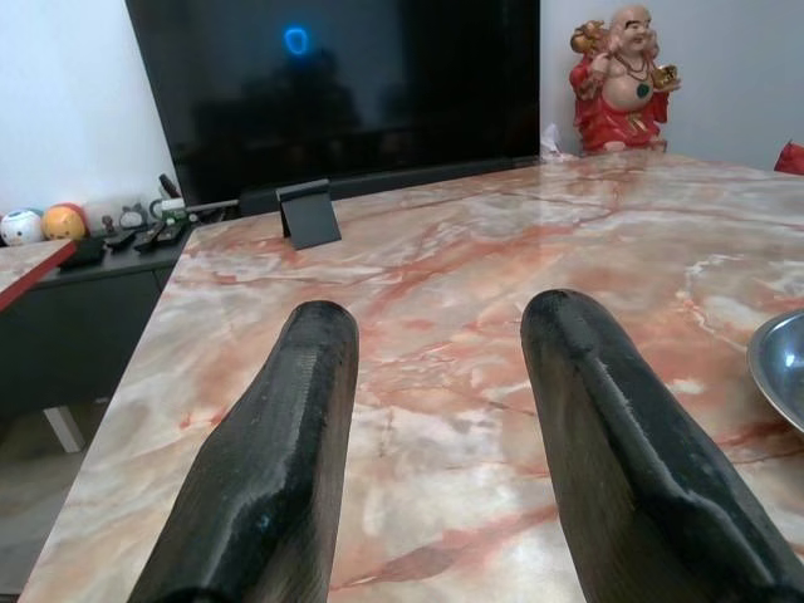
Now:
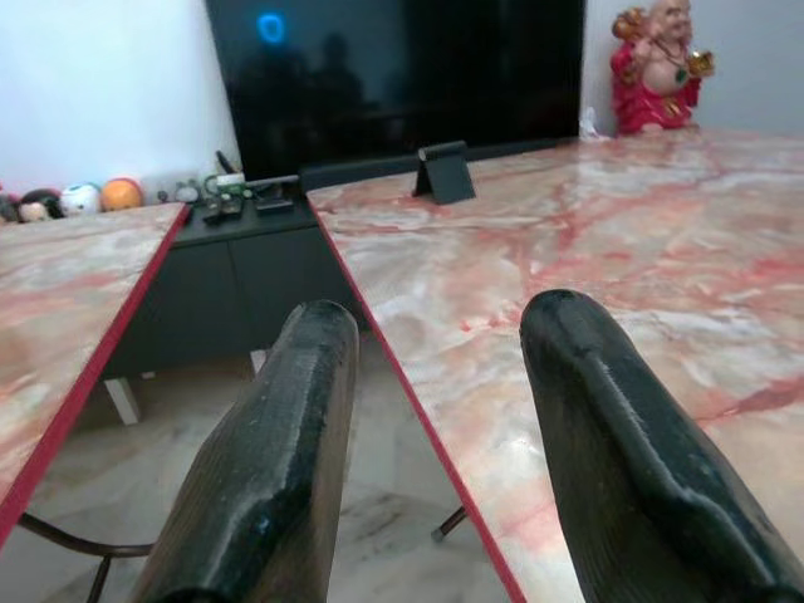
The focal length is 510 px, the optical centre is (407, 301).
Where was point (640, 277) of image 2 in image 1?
[419, 356]
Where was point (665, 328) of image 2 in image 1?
[388, 437]
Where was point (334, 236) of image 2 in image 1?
[169, 288]
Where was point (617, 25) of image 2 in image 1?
[575, 39]
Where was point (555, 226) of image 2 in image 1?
[388, 281]
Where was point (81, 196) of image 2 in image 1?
[20, 223]
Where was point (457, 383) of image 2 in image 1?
[109, 509]
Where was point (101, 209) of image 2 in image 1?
[42, 235]
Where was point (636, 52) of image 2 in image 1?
[592, 67]
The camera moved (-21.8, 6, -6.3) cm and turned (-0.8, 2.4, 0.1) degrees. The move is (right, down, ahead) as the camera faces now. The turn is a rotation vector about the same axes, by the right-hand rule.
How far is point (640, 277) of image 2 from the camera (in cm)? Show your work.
In image 1: (419, 356)
Lens distortion: small
With the camera's turn undone = (419, 356) rotated by (0.8, -2.4, -0.1) degrees = (398, 349)
Parallax in x = 398 − 640 = -242 px
Pixels from centre = 398 − 407 = -9 px
Depth = (focal length × move right − pixels from centre × move ahead) / parallax = (510 × (-21.8) − (-9) × (-6.3)) / (-242) = (-11118 − 56.7) / (-242) = -11174.7 / (-242) = 46.2 cm
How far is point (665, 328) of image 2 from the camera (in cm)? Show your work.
In image 1: (388, 437)
Lens distortion: small
With the camera's turn undone = (388, 437) rotated by (0.8, -2.4, -0.1) degrees = (367, 430)
Parallax in x = 367 − 665 = -298 px
Pixels from centre = 367 − 407 = -40 px
Depth = (focal length × move right − pixels from centre × move ahead) / parallax = (510 × (-21.8) − (-40) × (-6.3)) / (-298) = (-11118 − 252) / (-298) = -11370 / (-298) = 38.2 cm
